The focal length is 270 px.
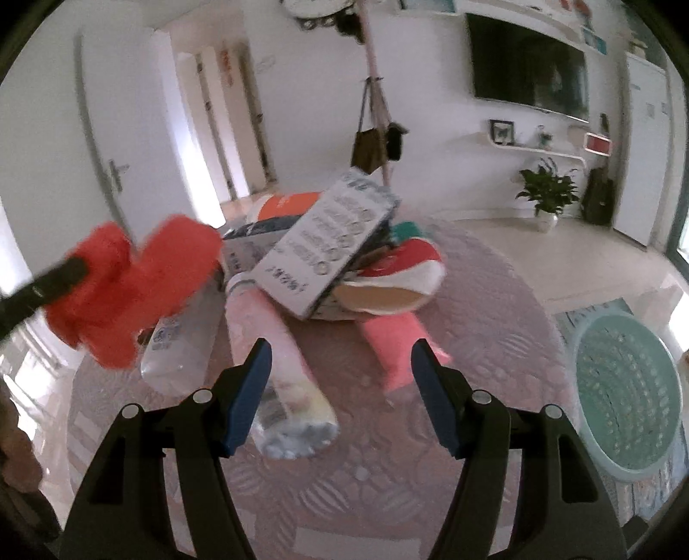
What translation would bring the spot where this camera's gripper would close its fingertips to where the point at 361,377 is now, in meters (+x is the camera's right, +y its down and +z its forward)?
(0.012, 0.031, 0.050)

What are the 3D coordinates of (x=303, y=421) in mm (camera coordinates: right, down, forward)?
(-19, 69, 116)

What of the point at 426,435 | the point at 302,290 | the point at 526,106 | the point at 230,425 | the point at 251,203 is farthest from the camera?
the point at 251,203

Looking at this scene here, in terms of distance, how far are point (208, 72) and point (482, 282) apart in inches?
128.84

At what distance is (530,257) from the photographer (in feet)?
4.288

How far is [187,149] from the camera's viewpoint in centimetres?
164.5

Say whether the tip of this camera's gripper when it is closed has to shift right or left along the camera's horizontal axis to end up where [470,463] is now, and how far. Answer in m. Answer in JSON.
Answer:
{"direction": "right", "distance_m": 0.030}

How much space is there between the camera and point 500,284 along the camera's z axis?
0.719 feet

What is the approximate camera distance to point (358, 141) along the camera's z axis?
1.237 m

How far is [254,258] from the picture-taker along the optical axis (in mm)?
275

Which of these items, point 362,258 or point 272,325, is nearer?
point 272,325

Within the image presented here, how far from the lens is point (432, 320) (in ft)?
0.672

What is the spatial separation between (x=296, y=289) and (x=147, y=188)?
1.634 m

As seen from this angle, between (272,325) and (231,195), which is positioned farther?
(231,195)

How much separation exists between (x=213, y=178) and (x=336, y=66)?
2.075 meters

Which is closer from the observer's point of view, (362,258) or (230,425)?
(230,425)

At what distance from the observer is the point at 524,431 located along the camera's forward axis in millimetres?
58

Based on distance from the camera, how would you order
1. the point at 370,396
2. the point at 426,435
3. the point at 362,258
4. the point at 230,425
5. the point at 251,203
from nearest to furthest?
the point at 230,425, the point at 426,435, the point at 370,396, the point at 362,258, the point at 251,203

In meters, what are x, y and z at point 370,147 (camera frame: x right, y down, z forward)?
(0.142, -0.699, 1.258)

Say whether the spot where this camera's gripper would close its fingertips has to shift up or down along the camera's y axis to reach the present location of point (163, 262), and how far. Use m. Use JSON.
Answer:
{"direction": "up", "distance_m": 0.046}

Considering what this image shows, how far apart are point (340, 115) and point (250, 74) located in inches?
79.17

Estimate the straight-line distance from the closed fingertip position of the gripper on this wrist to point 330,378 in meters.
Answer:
0.063

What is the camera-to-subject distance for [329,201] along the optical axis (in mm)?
218

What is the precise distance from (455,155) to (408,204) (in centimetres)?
47.5

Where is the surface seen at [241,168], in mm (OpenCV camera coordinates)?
(-1190, -1318, 2754)

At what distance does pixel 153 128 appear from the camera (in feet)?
3.896

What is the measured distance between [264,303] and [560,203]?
195.0 centimetres
